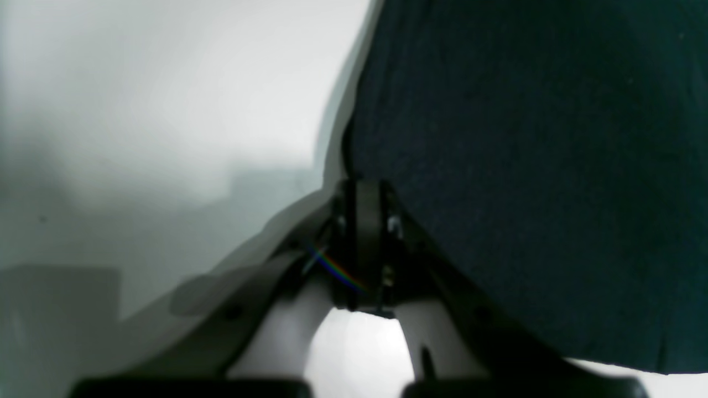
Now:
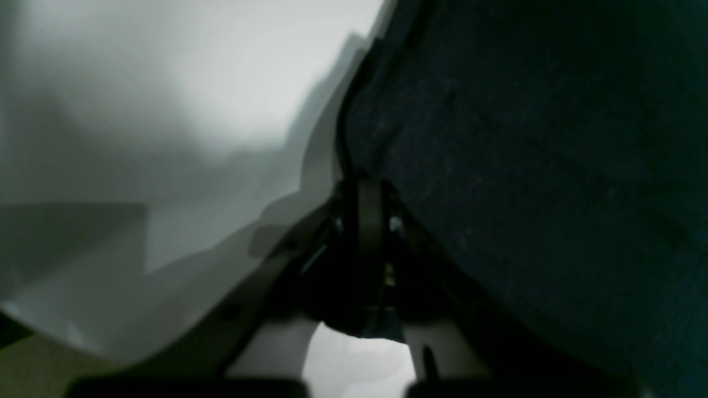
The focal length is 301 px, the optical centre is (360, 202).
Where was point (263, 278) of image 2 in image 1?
on the gripper
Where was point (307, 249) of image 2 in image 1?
on the gripper
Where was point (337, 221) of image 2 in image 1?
on the gripper
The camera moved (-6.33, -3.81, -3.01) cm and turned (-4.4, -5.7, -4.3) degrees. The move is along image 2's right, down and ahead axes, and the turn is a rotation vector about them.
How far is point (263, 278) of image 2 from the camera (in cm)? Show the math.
Match in image 1: it moves with the camera, so can't triangulate
Depth by eye ≈ 7.1 cm
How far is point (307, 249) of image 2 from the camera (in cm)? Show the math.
Match in image 1: it moves with the camera, so can't triangulate
Depth by eye ≈ 8.2 cm
